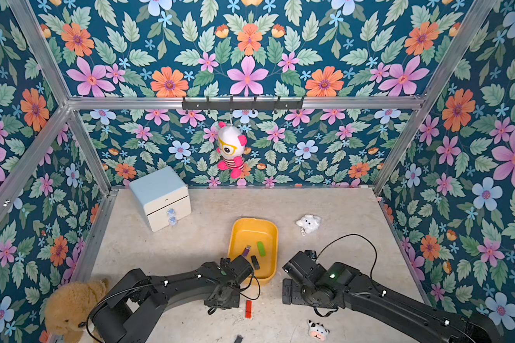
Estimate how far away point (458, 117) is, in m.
0.84
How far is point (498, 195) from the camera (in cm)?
72.4
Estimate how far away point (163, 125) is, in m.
1.04
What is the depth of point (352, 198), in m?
1.21
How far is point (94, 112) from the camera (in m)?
0.99
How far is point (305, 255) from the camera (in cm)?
65.6
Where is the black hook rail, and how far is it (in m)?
(207, 105), 0.936 m
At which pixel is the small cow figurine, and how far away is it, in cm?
(317, 330), 82.6 cm
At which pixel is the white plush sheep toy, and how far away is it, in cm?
(309, 224), 106.5 cm
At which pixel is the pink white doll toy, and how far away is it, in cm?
(232, 141), 98.3 cm
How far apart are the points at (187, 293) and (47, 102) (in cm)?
77.2
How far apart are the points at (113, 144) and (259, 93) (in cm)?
58.3
